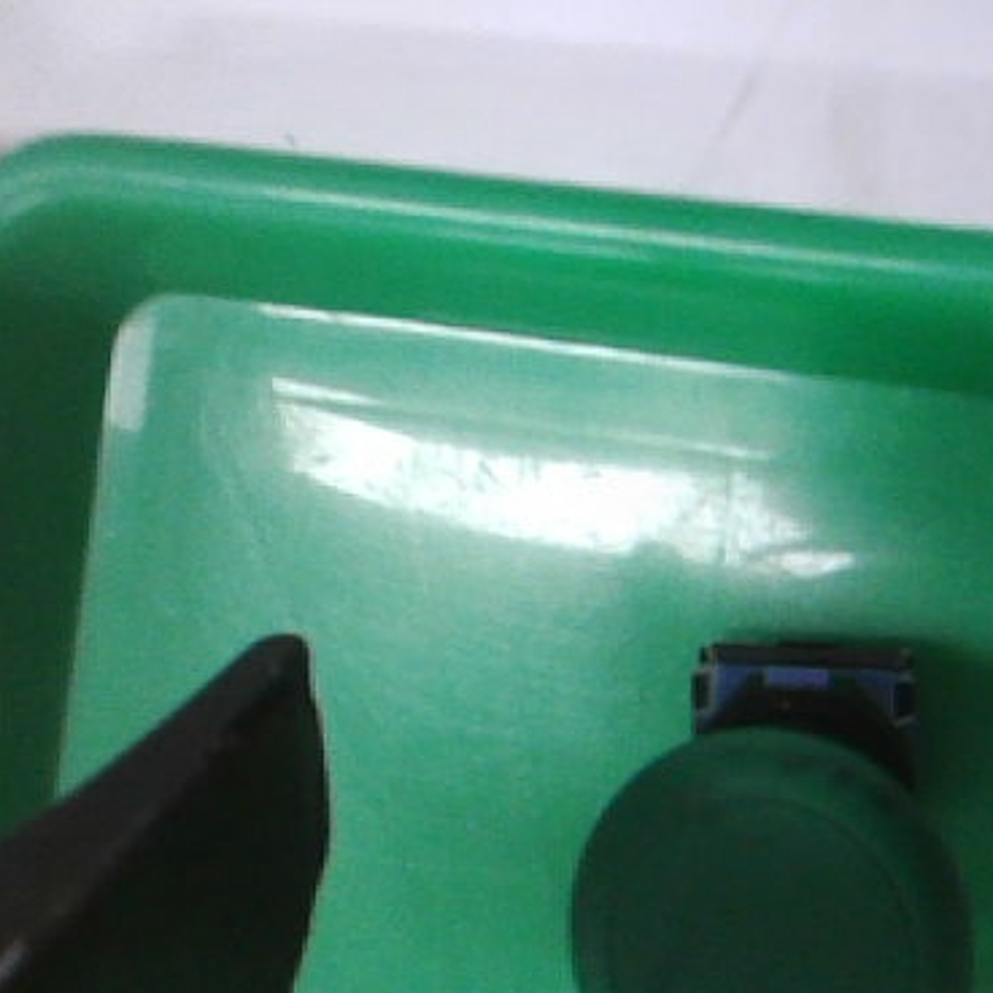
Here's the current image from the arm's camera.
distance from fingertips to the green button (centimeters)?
2.1 centimeters
